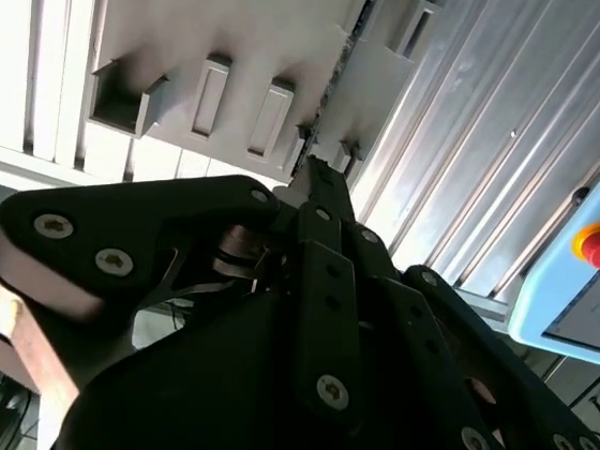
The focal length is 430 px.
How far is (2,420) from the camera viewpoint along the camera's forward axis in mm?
1697

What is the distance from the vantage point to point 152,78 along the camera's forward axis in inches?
11.71

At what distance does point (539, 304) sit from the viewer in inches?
15.16

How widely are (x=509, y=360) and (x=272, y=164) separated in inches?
10.05

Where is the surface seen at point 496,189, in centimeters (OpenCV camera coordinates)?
(16.5, -3.0, 35.8)

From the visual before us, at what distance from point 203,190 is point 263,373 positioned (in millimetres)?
51

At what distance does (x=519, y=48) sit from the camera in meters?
0.298

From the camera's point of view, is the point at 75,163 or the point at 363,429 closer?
the point at 363,429

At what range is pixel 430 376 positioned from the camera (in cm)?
8.0

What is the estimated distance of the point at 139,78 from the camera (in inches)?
11.70

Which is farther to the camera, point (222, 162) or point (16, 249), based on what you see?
point (222, 162)

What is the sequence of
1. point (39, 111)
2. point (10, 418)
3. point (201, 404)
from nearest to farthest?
point (201, 404) → point (39, 111) → point (10, 418)

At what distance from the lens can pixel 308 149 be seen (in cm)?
30.5

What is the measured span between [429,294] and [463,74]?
241mm

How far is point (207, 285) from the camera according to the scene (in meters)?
0.111

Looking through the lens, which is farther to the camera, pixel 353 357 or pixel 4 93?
pixel 4 93

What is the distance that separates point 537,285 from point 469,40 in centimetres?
21.8

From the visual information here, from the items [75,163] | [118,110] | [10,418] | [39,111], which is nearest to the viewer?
[118,110]

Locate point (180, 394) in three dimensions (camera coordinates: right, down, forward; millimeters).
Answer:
(-18, 25, 63)

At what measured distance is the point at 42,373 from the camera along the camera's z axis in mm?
72

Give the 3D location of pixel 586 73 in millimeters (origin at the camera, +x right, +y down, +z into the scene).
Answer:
(209, -111, 309)

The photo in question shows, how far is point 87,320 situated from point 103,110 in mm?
252

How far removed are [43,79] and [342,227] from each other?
28.5cm
